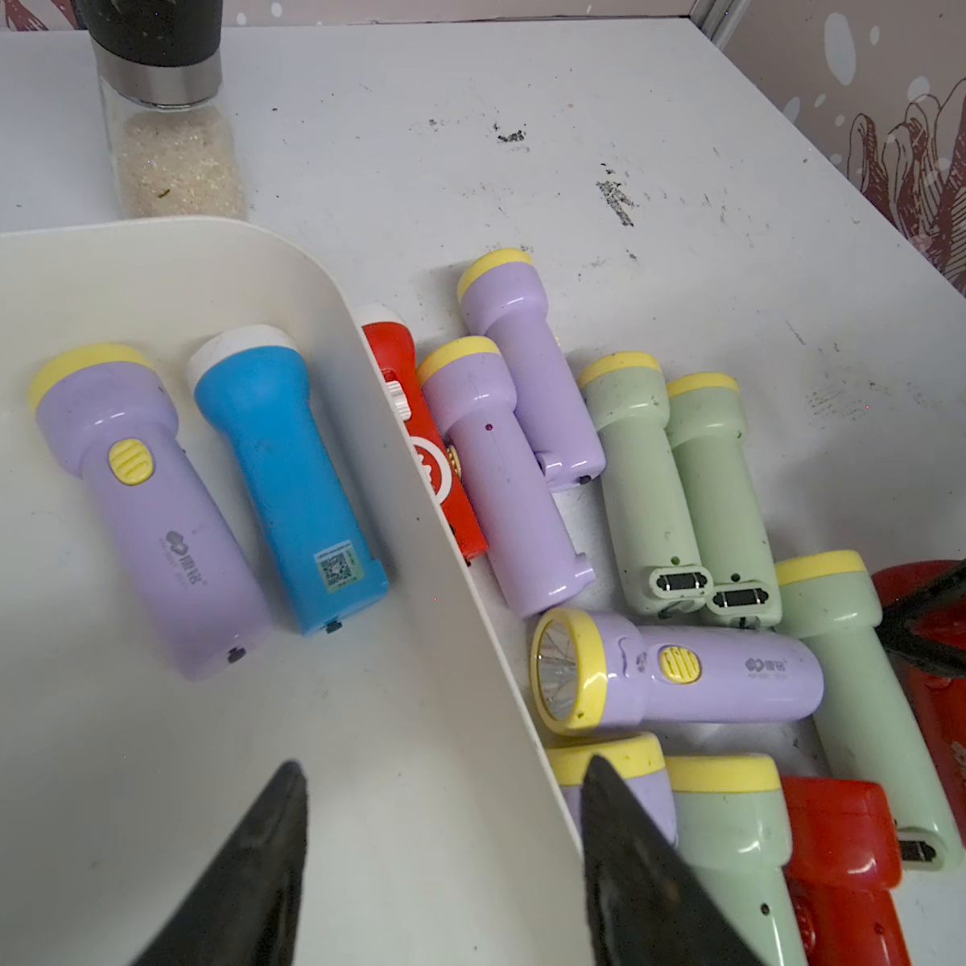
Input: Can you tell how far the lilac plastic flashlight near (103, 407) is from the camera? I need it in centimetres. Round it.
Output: Around 20 centimetres.
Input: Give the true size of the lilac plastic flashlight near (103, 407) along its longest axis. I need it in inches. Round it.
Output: Best guess, 5 inches.
